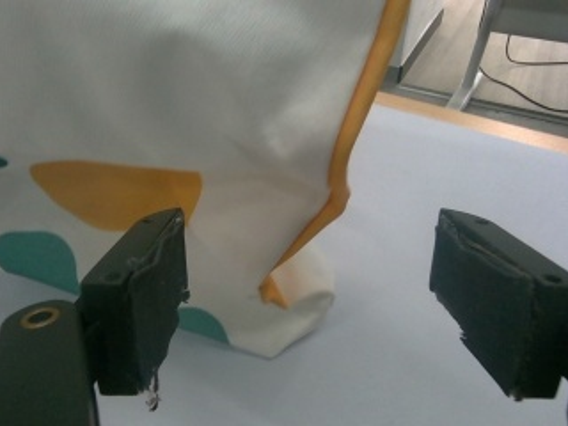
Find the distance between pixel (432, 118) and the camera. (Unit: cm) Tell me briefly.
Pixel (432, 118) has a depth from the camera of 41.8 cm.
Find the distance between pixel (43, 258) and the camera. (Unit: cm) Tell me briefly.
Pixel (43, 258) has a depth from the camera of 23.2 cm.
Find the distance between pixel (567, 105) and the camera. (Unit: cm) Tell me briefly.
Pixel (567, 105) has a depth from the camera of 153.5 cm.
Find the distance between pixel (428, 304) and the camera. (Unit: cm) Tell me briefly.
Pixel (428, 304) has a depth from the camera of 24.5 cm.
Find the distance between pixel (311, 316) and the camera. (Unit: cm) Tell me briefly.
Pixel (311, 316) has a depth from the camera of 22.1 cm.
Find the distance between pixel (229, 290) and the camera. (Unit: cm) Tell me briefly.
Pixel (229, 290) has a depth from the camera of 19.9 cm.
